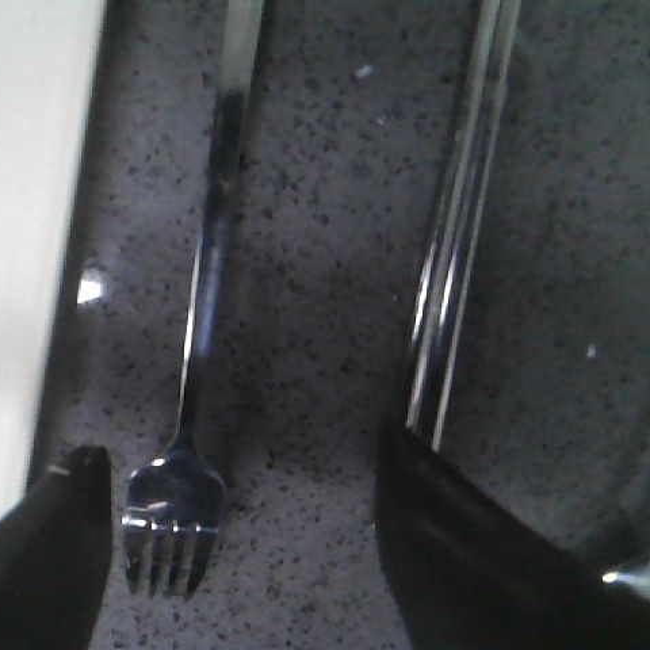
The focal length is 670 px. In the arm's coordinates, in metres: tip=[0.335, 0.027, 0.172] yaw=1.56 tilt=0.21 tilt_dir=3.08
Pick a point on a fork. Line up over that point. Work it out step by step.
Fork: pixel (172, 520)
Spot straight below the gripper: (247, 399)
Gap right in the image ≈ -0.020 m
Gap up in the image ≈ -0.030 m
Image right, in the arm's axes = (cos(yaw), sin(yaw)) = (cos(1.56), sin(1.56)) = (0.011, 1.000)
Image up, in the arm's axes = (-sin(yaw), cos(yaw)) = (-1.000, 0.011)
Move = gap right * image right + gap up * image up = -0.020 * (0.011, 1.000) + (-0.030) * (-1.000, 0.011) = (0.030, -0.020) m
New position = tip + move = (0.335, 0.027) + (0.030, -0.020) = (0.365, 0.007) m
Distance to move = sqrt(0.030^2 + (-0.020)^2) = 0.036 m
Already lined up (within 0.02 m)? 0.036 >= 0.02, so no
